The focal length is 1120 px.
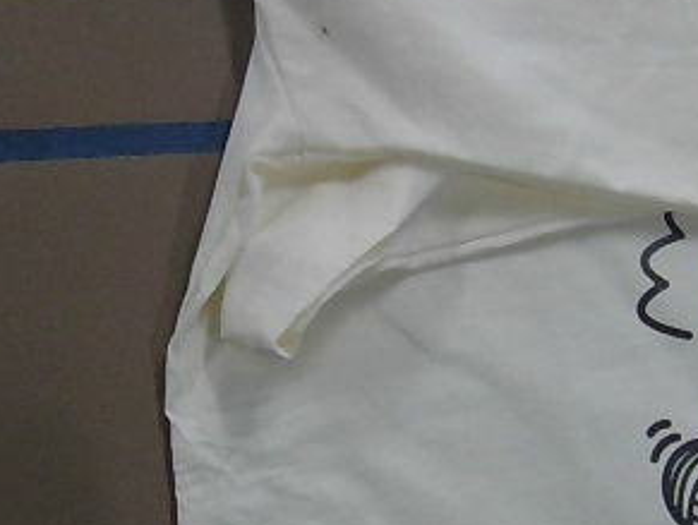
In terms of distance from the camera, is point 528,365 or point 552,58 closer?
point 528,365

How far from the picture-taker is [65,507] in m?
0.314

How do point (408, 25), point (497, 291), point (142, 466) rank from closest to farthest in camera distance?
point (142, 466) → point (497, 291) → point (408, 25)

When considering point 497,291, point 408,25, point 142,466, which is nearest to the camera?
point 142,466

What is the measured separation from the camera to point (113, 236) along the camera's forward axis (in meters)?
0.338

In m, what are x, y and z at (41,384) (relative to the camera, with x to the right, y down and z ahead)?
(-0.089, 0.036, 0.323)

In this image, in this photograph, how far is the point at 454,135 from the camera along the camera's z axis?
354 millimetres

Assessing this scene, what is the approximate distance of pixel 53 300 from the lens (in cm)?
33.0

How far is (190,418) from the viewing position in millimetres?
324

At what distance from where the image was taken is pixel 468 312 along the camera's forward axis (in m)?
0.341

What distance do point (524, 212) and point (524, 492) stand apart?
0.088 m

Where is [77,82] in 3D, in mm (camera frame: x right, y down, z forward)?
(-83, -55, 350)

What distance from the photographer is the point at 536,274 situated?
13.61 inches

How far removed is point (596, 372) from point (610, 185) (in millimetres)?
60

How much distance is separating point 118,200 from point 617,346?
15.8 centimetres

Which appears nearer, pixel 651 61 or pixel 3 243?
pixel 3 243

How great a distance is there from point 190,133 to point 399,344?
0.092 meters

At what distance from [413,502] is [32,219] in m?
0.142

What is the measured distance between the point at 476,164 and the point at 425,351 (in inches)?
2.42

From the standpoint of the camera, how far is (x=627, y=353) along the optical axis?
0.341 meters

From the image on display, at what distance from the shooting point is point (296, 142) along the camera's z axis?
350mm

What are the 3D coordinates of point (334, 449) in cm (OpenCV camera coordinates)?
(-0.4, 5.5, 32.6)
